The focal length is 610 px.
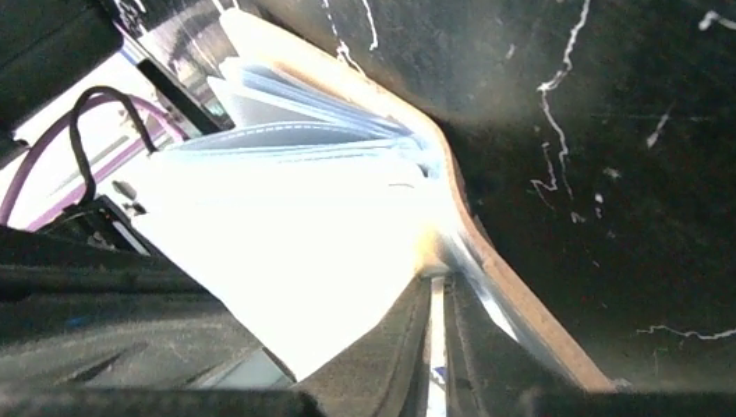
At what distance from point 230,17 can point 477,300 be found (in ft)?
0.290

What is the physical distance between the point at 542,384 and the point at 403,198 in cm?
5.4

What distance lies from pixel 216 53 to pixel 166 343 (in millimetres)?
106

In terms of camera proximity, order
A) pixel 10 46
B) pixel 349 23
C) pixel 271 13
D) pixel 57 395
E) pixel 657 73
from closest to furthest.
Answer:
pixel 57 395 → pixel 657 73 → pixel 349 23 → pixel 271 13 → pixel 10 46

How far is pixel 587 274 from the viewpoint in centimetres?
10.2

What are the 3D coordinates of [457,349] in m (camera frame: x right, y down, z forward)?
(0.014, 0.022, 0.093)

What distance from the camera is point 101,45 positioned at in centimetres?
38.3

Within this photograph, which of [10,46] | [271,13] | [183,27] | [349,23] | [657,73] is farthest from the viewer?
[10,46]

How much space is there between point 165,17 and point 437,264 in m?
0.169

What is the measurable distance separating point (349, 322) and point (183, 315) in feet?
0.131

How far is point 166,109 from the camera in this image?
445 millimetres

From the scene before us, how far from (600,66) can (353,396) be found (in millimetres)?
48

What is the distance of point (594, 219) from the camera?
0.087m

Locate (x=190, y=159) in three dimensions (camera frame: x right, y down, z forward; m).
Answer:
(-0.041, -0.012, 0.148)

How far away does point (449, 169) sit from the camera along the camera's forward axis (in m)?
0.108

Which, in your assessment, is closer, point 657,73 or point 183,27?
point 657,73

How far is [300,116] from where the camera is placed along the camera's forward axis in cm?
13.6

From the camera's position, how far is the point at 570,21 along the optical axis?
62mm

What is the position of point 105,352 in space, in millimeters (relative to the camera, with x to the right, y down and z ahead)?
(-60, 33, 147)

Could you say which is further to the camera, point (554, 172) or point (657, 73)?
point (554, 172)

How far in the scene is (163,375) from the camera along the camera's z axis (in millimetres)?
163

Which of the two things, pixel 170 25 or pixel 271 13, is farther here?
pixel 170 25

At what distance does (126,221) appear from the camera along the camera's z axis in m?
0.373
